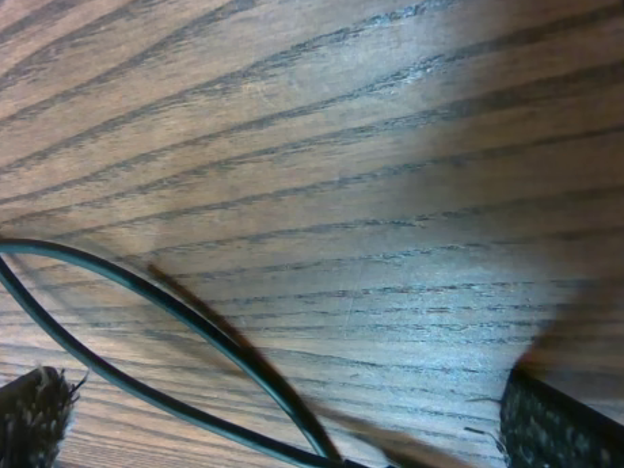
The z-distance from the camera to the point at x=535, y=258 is 84 mm.
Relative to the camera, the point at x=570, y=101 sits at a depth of 71 mm.
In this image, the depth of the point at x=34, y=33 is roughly 95 mm.
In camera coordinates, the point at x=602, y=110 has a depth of 70 mm.
